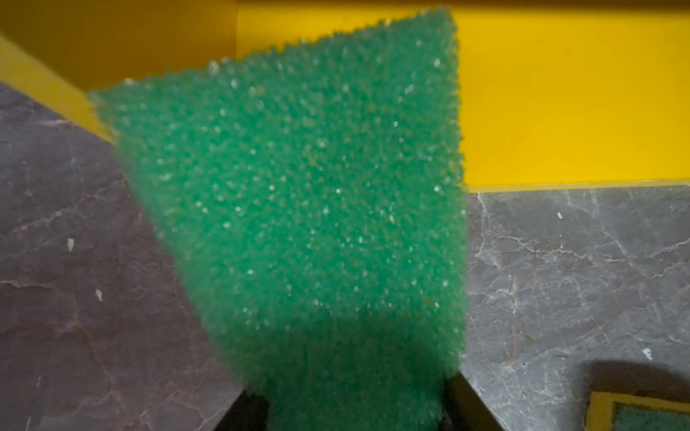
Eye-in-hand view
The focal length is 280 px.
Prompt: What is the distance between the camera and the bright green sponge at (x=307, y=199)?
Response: 2.4 in.

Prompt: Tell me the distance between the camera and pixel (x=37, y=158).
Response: 6.1 in.

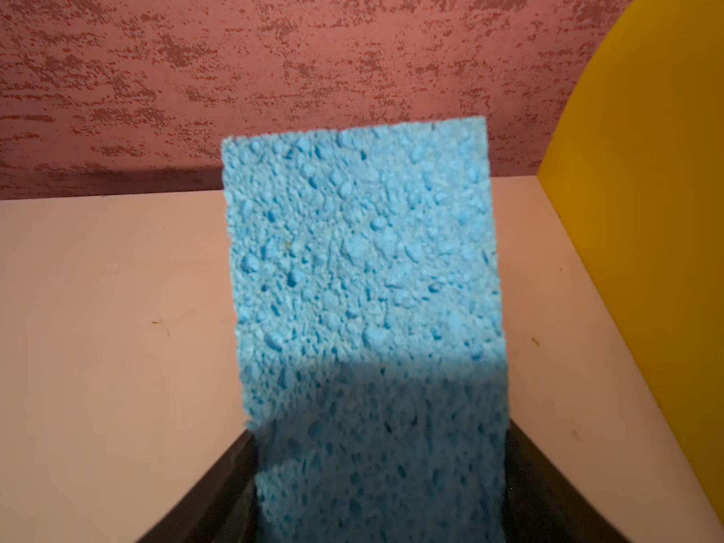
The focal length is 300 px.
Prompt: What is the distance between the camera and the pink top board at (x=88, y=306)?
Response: 6.1 in.

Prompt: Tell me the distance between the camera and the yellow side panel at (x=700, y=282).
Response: 3.7 in.

